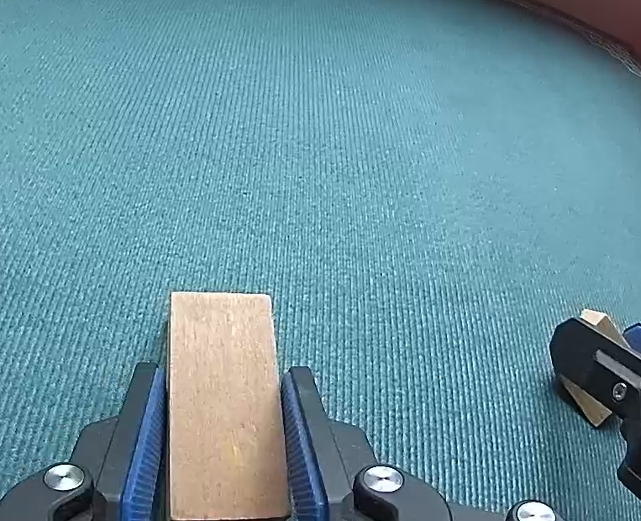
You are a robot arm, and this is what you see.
Q1. Need the closer of point (391, 397) and point (564, 127) to the camera. Answer in a sentence.
A1. Comparing point (391, 397) and point (564, 127), the smaller distance from the camera belongs to point (391, 397).

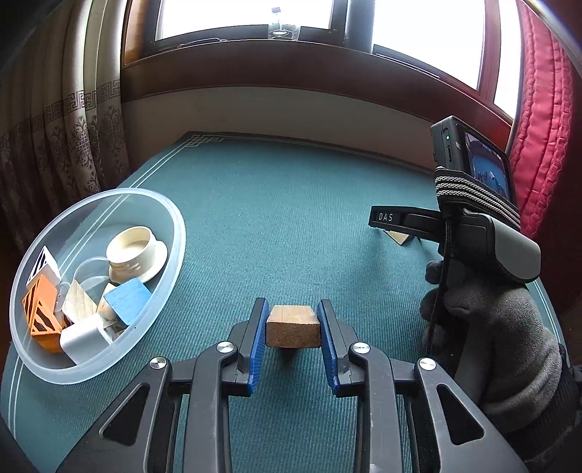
Q2. Need the closer of point (308, 384) and point (186, 72) to the camera. Answer in a sentence.
A2. Comparing point (308, 384) and point (186, 72), the smaller distance from the camera belongs to point (308, 384).

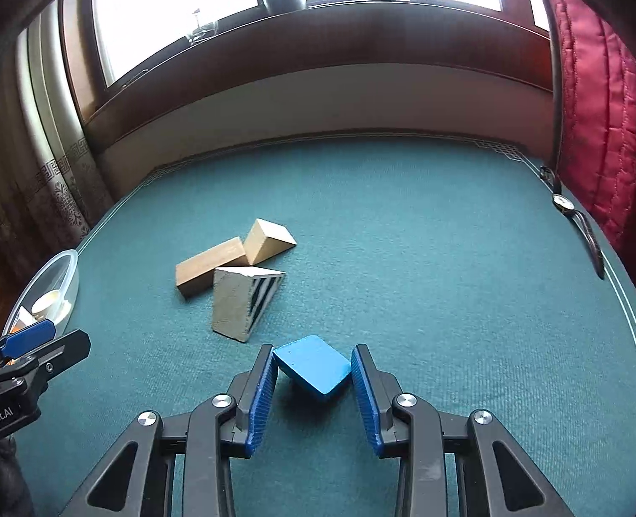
Q3. Need the closer of point (289, 173) and point (270, 97) to the camera. Answer in a sentence.
A3. Comparing point (289, 173) and point (270, 97), the smaller distance from the camera belongs to point (289, 173).

